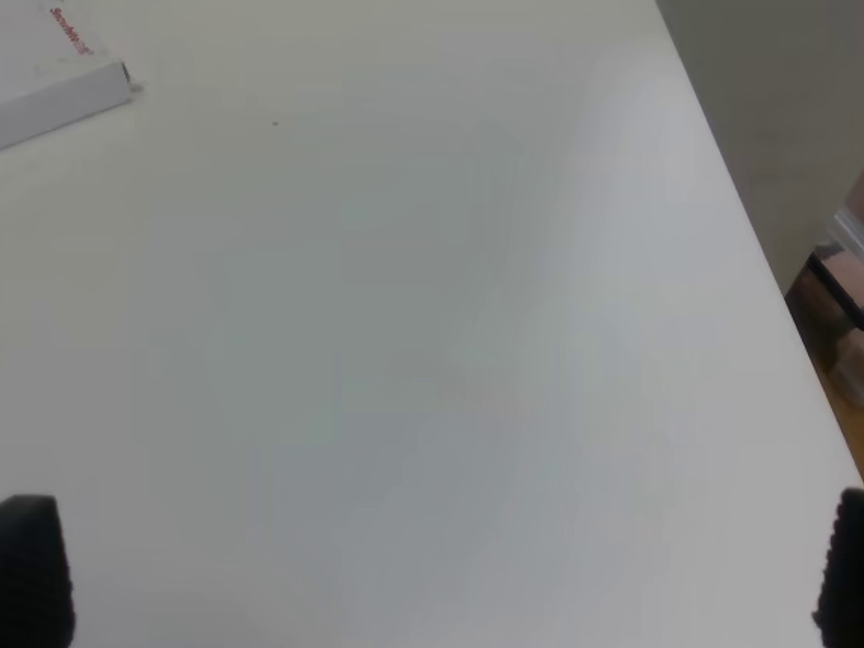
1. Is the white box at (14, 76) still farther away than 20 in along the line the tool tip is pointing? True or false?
False
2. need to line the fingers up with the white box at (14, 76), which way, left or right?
left
